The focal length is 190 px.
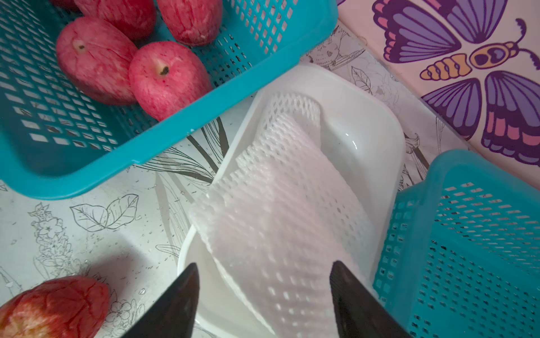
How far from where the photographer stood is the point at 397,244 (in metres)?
0.169

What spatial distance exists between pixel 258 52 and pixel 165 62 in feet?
0.419

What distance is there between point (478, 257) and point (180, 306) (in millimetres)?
375

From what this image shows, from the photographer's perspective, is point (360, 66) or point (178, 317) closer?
point (178, 317)

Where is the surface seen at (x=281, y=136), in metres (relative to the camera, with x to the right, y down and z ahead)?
(0.014, -0.023, 0.156)

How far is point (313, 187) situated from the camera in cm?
15.6

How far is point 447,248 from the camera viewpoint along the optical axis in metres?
0.255

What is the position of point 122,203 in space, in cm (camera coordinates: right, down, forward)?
(-15.7, 3.8, 20.9)

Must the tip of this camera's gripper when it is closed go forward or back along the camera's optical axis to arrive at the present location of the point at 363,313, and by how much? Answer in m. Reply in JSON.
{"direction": "back", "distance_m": 0.029}

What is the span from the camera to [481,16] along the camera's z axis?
0.704 feet

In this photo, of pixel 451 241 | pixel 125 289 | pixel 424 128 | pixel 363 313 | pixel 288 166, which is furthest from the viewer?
pixel 424 128

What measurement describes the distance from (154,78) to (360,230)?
0.718ft

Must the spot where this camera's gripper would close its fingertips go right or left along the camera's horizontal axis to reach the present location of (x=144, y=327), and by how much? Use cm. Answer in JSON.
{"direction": "left", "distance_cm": 3.9}

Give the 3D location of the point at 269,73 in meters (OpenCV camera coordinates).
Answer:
(0.003, -0.066, 0.145)

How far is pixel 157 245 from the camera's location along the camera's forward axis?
0.680ft

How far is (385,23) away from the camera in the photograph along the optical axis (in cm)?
27.8

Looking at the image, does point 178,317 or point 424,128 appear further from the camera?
point 424,128

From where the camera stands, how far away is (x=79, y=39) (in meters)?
0.165

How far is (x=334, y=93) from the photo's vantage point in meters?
0.211

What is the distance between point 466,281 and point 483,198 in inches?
5.79

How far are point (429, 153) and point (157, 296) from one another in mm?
392

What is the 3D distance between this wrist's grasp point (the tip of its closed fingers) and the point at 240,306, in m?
0.103

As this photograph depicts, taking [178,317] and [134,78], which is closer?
[178,317]

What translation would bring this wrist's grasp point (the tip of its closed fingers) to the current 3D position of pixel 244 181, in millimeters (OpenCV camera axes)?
(-16, -40, 48)

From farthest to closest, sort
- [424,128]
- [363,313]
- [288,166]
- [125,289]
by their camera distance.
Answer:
[424,128], [125,289], [288,166], [363,313]

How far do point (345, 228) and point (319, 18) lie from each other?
0.170 m

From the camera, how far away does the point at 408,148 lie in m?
0.274
